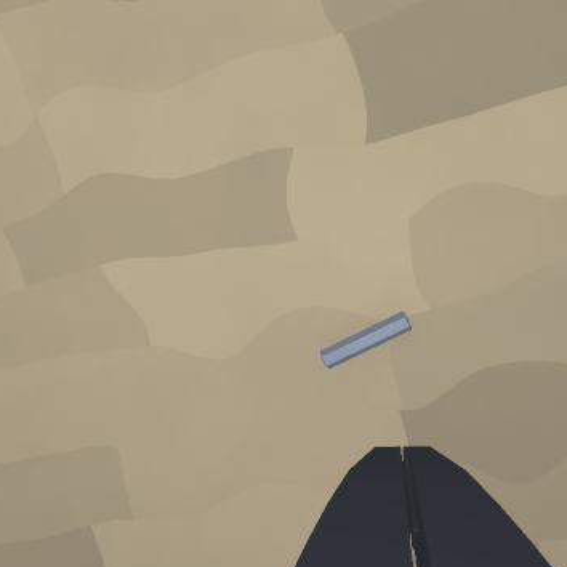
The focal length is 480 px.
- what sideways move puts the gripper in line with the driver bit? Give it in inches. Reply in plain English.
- Lining my fingers up with the driver bit takes a sideways move of 0.3 inches to the left.
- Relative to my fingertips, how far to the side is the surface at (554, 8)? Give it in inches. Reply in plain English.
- The horizontal offset in the image from the tool tip to the surface at (554, 8) is 2.1 inches to the right.
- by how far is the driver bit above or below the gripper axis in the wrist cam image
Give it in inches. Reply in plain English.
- The gripper-frame vertical offset from the gripper line to the driver bit comes out to 0.2 inches up.
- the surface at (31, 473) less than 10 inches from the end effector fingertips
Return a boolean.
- true
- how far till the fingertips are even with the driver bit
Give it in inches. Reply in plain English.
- Along the tool axis, the driver bit sits beyond the tool tip by 2.1 inches.
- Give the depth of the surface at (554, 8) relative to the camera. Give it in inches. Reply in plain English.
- In this image, the depth of the surface at (554, 8) is roughly 6.3 inches.
